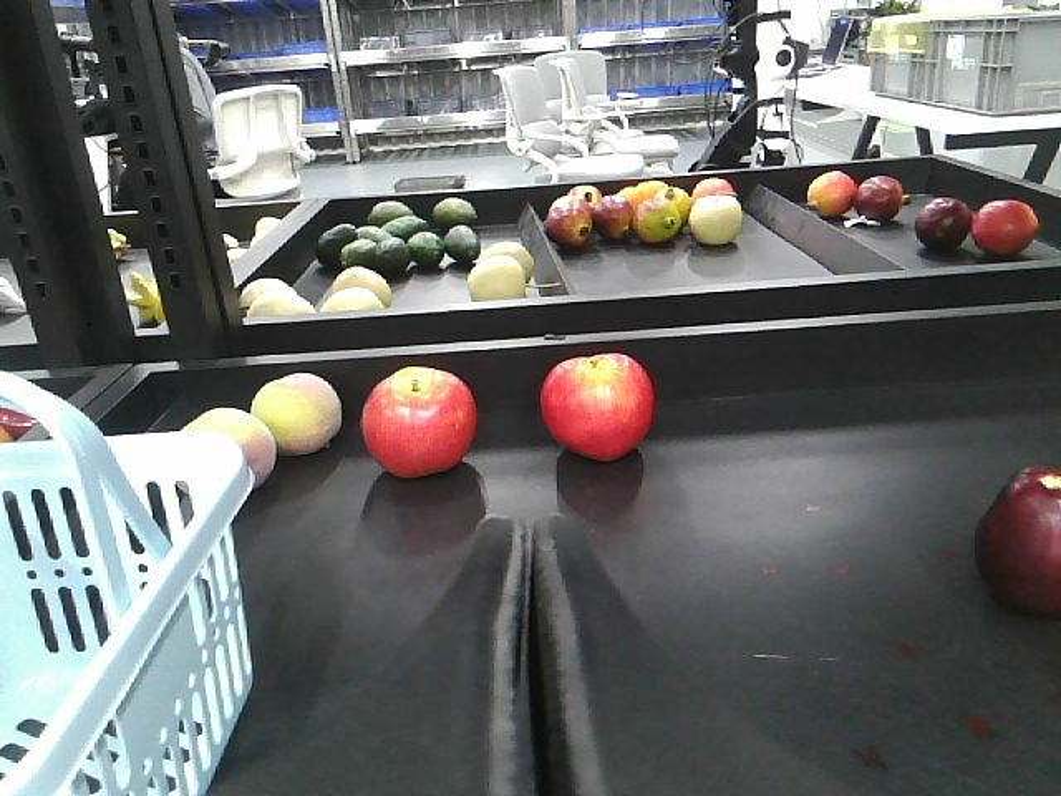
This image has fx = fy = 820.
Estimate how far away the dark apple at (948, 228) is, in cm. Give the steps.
Real size ≈ 7.1 cm
Edge pixels: (926, 206), (962, 242)
Apparent size = √((962 - 926)² + (242 - 206)²) = 51 px
Depth = focal length × real size / apparent size = 820 × 7.1 / 51 = 114.2 cm
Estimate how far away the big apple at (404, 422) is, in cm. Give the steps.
Real size ≈ 9.6 cm
Edge pixels: (362, 422), (476, 422)
Apparent size = 476 - 362 = 114 px
Depth = focal length × real size / apparent size = 820 × 9.6 / 114 = 69.1 cm
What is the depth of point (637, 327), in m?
0.904
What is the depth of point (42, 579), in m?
0.485
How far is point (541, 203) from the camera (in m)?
1.535
